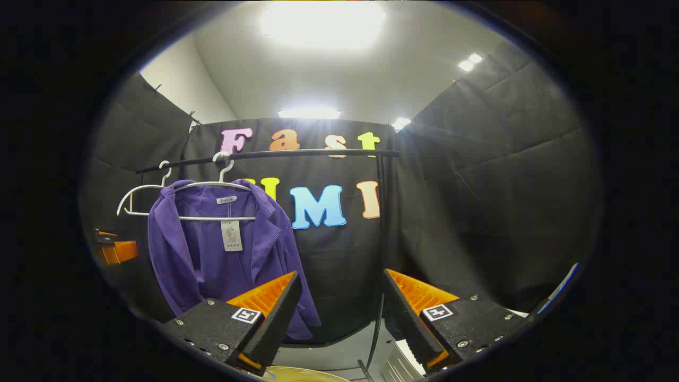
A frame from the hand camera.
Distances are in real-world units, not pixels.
The spot at (312, 105) lies at a distance from the spot at (364, 110) of about 0.966 meters.
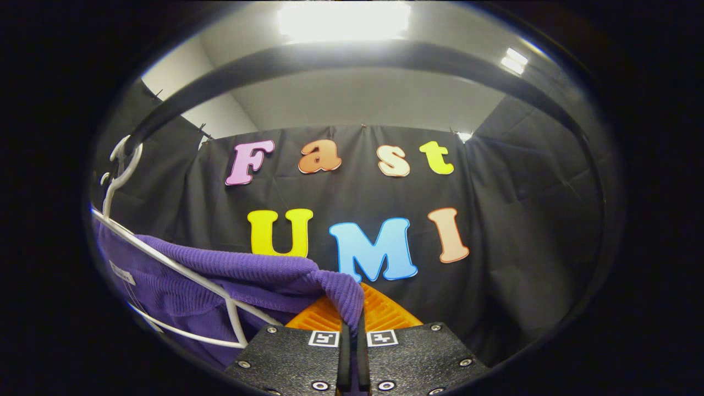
The spot at (355, 110) lies at a distance from the spot at (239, 233) of about 2.338 meters.
